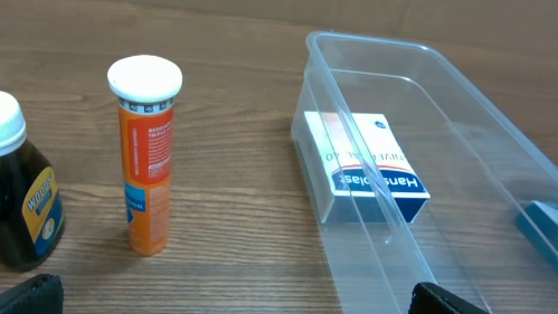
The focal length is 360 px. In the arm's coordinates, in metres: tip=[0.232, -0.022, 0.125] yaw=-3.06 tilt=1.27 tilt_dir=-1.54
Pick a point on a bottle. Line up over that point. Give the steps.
Bottle: pixel (13, 193)
Where the gripper would land: below the picture
Error right in the picture ~ -0.107 m
Error up in the picture ~ 0.082 m
Picture right, in the arm's axes = (cos(yaw), sin(yaw)) = (cos(-3.06), sin(-3.06)) = (-0.997, -0.082)
Picture up, in the arm's axes = (-sin(yaw), cos(yaw)) = (0.082, -0.997)
Move = error right * picture right + error up * picture up = -0.107 * (-0.997, -0.082) + 0.082 * (0.082, -0.997) = (0.113, -0.073) m
New position = tip + move = (0.232, -0.022) + (0.113, -0.073) = (0.345, -0.095) m
Length of the move = sqrt(0.113**2 + (-0.073)**2) = 0.135 m
Lined up before the move (within 0.02 m)? 0.135 >= 0.02, so no
